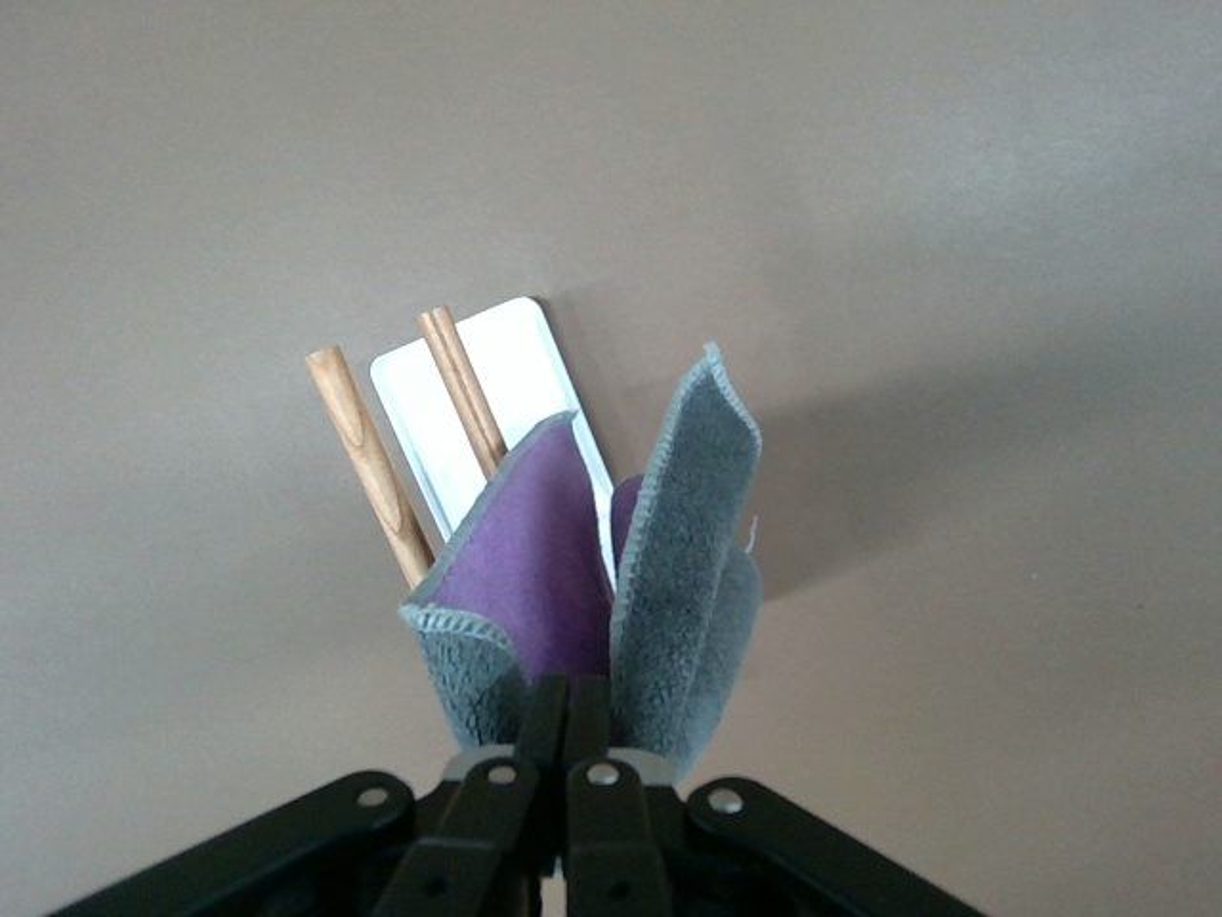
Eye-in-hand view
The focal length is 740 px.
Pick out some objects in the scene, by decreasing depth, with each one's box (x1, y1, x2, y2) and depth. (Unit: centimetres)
white plastic board: [370, 298, 613, 571]; 40.8 cm
wooden stick: [418, 306, 506, 478]; 31.5 cm
wooden stick: [306, 346, 433, 588]; 30.5 cm

